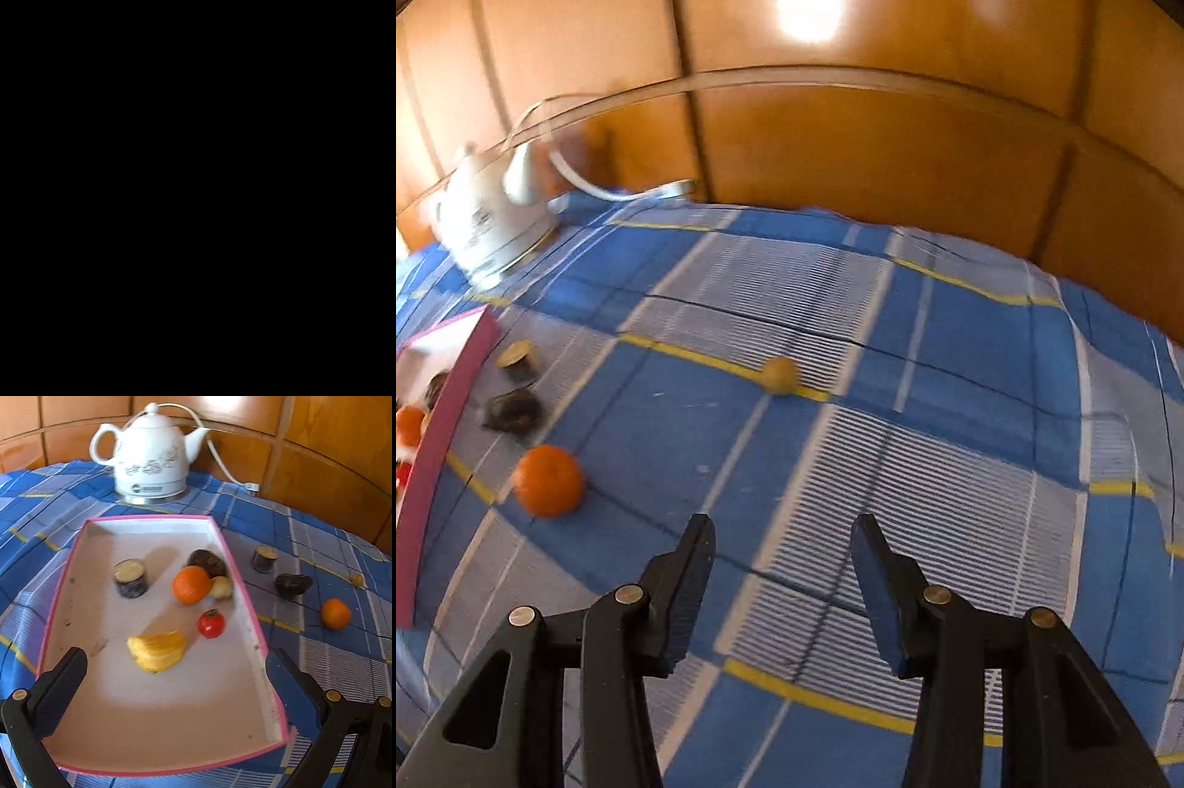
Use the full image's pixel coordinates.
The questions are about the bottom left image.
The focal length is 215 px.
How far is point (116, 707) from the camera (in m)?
0.151
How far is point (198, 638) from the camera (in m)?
0.203
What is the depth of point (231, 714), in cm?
15.4
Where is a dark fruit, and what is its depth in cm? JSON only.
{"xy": [207, 561], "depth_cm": 24.3}
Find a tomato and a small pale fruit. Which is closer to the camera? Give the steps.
Tomato: at (211, 624), depth: about 18.9 cm
Small pale fruit: at (221, 586), depth: about 22.3 cm
Compare the depths: 18.9 < 22.3
Answer: tomato
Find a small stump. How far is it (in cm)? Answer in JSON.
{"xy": [264, 558], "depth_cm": 27.0}
